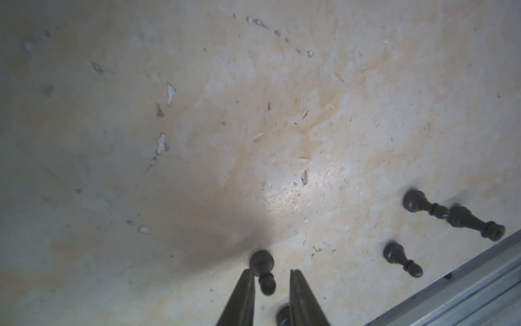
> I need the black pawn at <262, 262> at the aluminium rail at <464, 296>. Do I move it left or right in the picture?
right
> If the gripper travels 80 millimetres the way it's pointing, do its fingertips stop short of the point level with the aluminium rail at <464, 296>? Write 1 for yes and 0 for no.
0
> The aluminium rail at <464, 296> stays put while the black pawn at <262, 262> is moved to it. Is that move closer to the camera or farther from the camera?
farther
